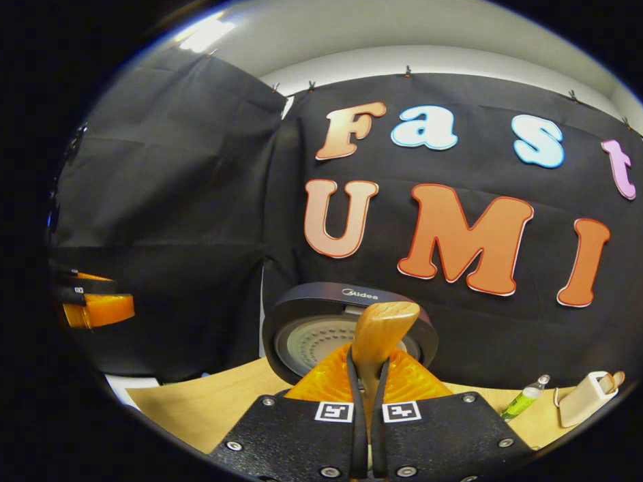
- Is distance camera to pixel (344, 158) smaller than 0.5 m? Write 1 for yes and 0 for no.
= 0
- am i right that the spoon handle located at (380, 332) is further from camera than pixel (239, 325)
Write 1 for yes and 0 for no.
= 0
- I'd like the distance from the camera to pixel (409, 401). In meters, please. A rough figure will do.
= 0.06
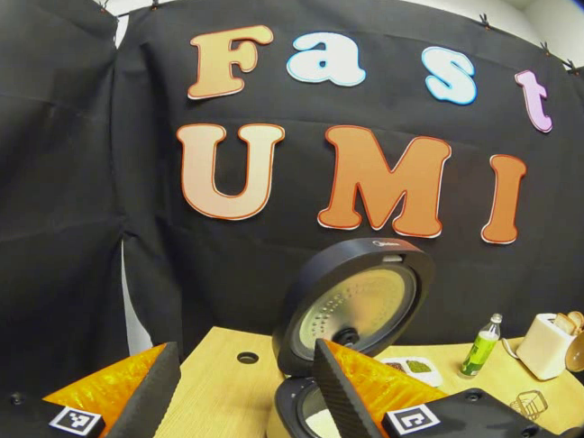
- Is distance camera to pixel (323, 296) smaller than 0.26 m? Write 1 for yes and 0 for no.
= 0
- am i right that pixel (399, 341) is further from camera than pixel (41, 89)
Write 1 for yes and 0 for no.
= 1
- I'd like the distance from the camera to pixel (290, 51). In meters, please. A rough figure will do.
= 0.74
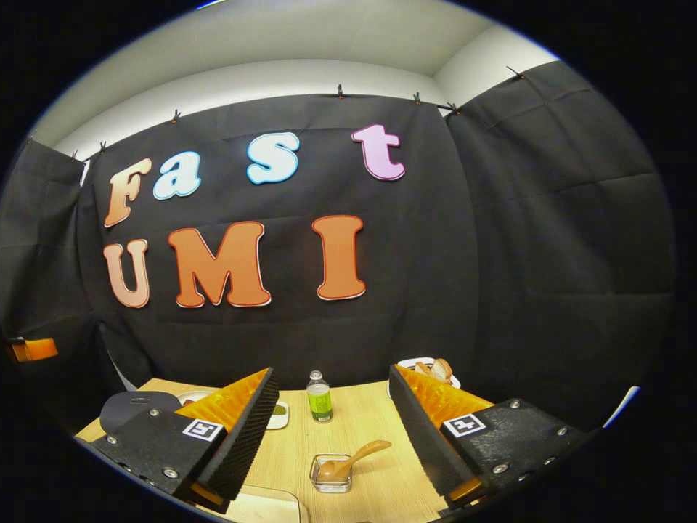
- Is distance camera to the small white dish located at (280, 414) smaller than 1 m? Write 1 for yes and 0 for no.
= 1
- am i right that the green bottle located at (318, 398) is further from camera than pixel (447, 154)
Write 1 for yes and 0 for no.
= 0
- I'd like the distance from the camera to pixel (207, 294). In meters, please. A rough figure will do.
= 0.67
